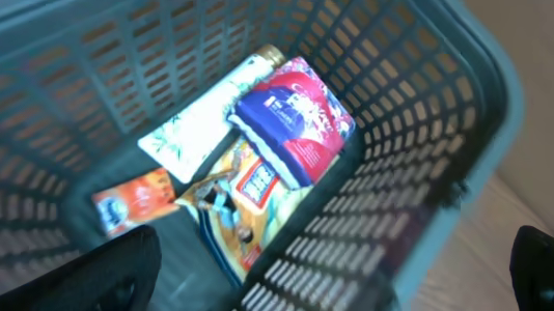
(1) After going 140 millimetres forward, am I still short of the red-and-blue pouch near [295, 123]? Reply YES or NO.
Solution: YES
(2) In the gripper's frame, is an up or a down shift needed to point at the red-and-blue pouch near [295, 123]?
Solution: down
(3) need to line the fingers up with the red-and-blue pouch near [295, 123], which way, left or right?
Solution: left
